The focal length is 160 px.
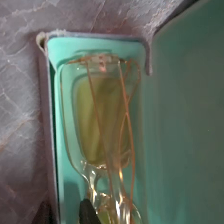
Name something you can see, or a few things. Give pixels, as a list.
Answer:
- yellow-lensed glasses (102, 117)
- glasses case (212, 123)

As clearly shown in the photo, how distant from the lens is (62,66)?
9.6 cm

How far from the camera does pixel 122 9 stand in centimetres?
12.1

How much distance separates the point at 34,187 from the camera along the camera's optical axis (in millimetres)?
87

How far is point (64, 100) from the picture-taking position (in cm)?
9.6

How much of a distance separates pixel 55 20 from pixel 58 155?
0.256ft

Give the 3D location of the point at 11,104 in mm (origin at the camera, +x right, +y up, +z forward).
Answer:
(-57, 4, 82)

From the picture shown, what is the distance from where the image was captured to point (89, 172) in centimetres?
10.3

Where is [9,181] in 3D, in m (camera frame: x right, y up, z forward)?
(-0.057, -0.037, 0.080)

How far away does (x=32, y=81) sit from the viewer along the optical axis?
0.291 feet

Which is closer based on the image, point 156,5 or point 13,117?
point 13,117

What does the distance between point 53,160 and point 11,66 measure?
57mm

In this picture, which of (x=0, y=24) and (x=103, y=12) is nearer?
(x=0, y=24)

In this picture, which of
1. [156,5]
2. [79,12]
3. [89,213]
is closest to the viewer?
[89,213]

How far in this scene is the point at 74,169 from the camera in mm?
98

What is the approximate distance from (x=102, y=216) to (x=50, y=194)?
1.47 inches

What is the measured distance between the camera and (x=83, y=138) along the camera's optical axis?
0.102 m

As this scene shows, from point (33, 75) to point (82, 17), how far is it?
0.160ft
